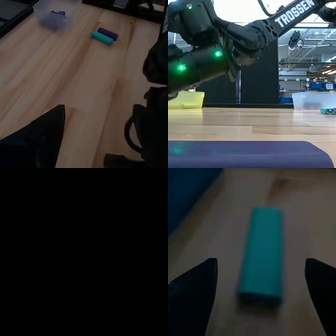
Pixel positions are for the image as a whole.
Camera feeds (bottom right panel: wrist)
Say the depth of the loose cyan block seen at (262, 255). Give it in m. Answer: 0.126 metres
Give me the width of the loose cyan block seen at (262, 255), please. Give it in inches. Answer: 1.0 inches
